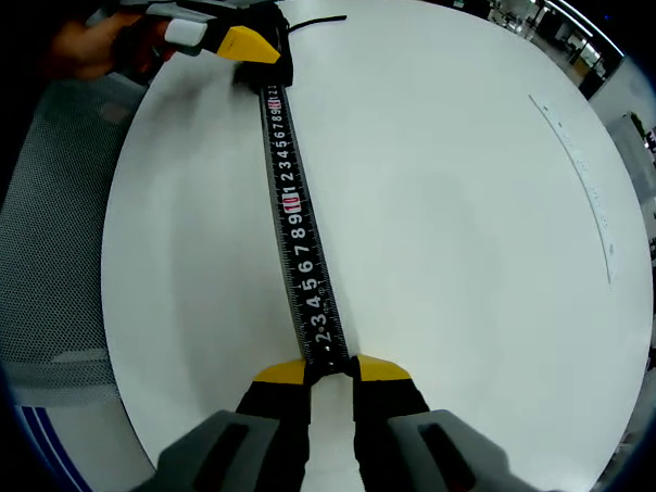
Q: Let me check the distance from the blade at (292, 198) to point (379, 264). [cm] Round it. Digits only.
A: 6
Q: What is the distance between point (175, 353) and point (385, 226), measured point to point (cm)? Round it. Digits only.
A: 17
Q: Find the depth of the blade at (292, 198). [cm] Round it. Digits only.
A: 13
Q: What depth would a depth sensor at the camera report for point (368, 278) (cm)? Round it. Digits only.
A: 13
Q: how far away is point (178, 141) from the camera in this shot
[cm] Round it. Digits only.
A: 17
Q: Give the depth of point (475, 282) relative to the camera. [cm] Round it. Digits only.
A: 13
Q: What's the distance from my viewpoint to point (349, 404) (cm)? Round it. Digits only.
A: 12
